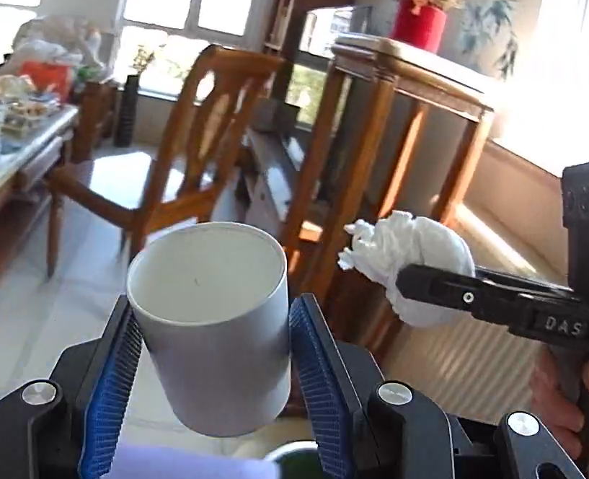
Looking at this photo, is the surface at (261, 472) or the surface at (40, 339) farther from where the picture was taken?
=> surface at (40, 339)
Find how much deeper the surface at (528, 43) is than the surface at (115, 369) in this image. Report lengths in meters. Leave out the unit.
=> 1.037
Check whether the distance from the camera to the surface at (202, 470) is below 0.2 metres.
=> no
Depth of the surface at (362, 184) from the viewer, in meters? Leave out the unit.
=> 1.007
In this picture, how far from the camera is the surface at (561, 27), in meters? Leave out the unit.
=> 0.990
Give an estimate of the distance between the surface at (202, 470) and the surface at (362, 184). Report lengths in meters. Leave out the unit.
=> 0.822
